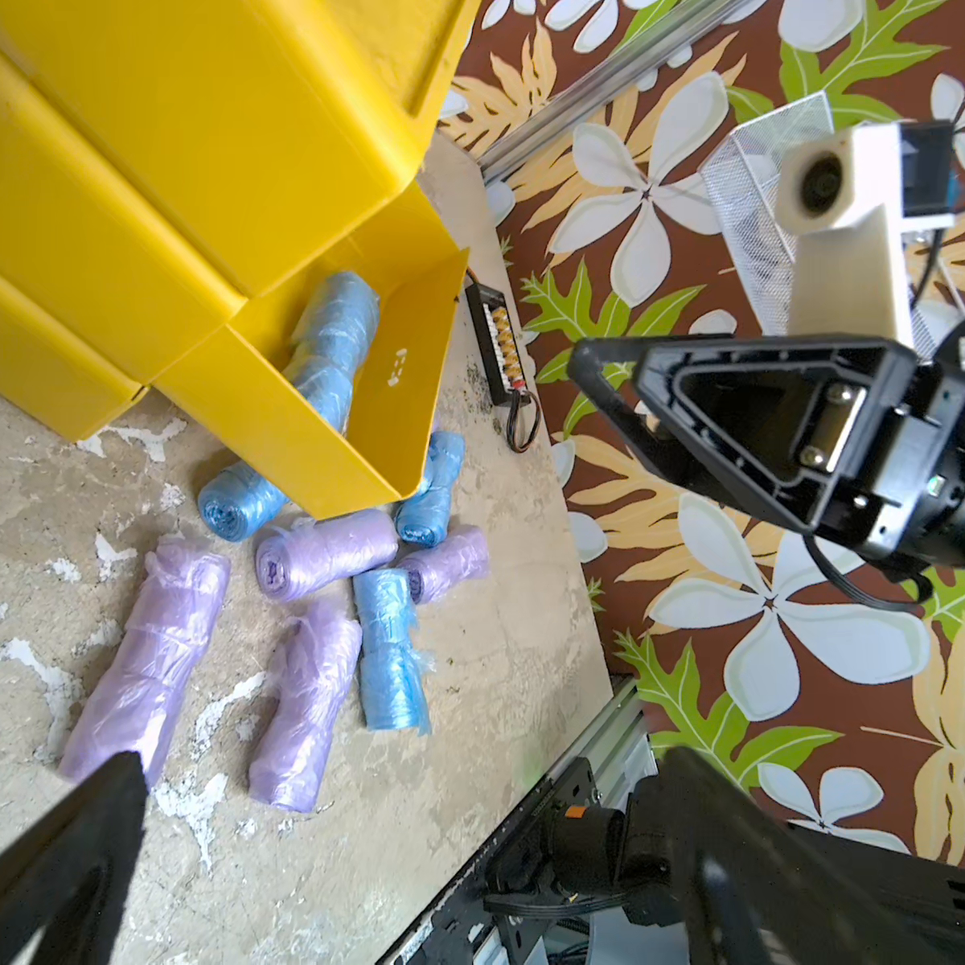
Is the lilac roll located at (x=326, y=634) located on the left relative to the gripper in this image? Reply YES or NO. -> YES.
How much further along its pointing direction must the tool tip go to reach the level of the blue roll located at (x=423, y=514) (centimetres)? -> 30.6 centimetres.
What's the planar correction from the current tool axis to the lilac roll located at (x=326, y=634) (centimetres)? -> Left by 4.9 centimetres; down by 13.6 centimetres.
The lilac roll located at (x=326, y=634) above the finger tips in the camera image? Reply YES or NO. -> YES.
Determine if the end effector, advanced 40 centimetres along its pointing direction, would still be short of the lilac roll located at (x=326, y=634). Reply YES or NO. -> NO.
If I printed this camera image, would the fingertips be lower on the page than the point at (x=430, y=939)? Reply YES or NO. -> NO.
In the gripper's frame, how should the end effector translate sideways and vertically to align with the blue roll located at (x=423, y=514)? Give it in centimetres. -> Right by 1.1 centimetres; down by 13.1 centimetres.
